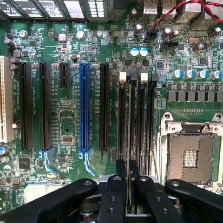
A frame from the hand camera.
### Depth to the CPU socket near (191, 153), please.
7.9 inches

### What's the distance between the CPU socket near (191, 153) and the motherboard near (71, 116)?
5.5 inches

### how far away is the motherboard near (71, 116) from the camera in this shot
7.8 inches

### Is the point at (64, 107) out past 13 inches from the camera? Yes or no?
No

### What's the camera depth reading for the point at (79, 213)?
3.9 inches

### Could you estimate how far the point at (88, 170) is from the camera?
7.3 inches

